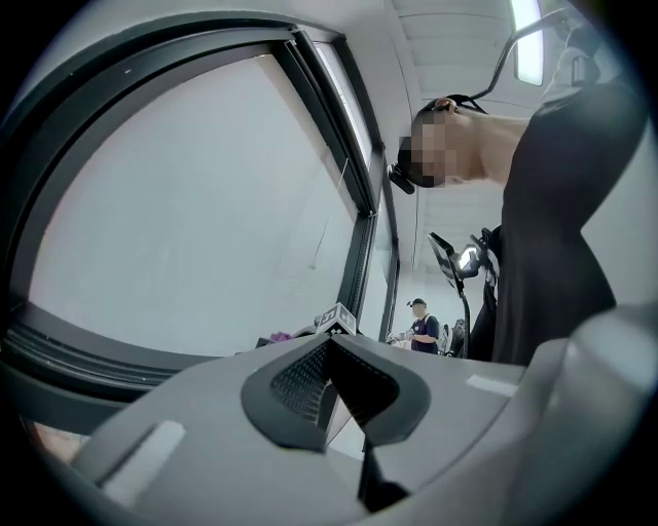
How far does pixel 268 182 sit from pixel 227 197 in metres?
0.120

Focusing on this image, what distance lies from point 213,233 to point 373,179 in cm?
110.1

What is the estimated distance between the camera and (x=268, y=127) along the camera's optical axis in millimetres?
308

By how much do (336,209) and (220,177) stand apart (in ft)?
1.624

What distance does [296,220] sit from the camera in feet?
1.460

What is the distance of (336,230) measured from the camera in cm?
67.5

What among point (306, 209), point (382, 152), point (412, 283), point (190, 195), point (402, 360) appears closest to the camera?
point (402, 360)

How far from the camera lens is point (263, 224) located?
0.345 metres

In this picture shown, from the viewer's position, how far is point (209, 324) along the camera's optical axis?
233 millimetres

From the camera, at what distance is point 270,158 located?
1.101 feet

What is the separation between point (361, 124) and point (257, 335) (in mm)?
1417

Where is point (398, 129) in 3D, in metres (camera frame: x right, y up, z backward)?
(0.598, 1.154, -1.041)

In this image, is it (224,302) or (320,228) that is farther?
(320,228)

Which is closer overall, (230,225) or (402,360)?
(402,360)

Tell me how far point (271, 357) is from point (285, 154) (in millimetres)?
473

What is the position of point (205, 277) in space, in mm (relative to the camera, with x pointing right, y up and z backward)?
(-220, -28, -230)

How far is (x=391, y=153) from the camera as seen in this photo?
4.142 feet

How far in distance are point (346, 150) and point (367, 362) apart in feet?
2.271

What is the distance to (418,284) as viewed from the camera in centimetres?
276.0

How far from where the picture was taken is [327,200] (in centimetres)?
58.9

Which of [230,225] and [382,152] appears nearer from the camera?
[230,225]

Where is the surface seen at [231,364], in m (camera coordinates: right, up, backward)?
(-0.049, -0.051, -0.062)

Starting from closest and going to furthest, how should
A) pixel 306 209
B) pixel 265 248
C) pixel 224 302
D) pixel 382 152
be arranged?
pixel 224 302, pixel 265 248, pixel 306 209, pixel 382 152
